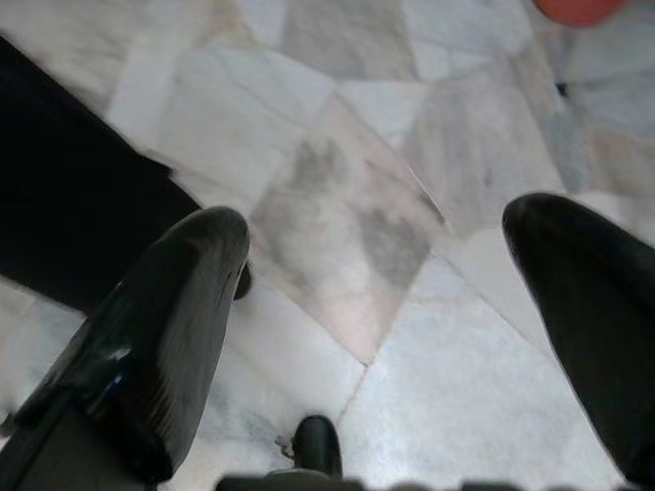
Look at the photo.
**How much distance separates the camera from the spot at (x=242, y=397)? (in m) Digits only.**
0.657

**Tell me if the spot at (x=184, y=432) is beyond 0.034 m from the camera.**
yes

**Find the difference in distance from the camera, the spot at (x=347, y=139) versus the spot at (x=422, y=335). (in m) Digits only.**
0.113

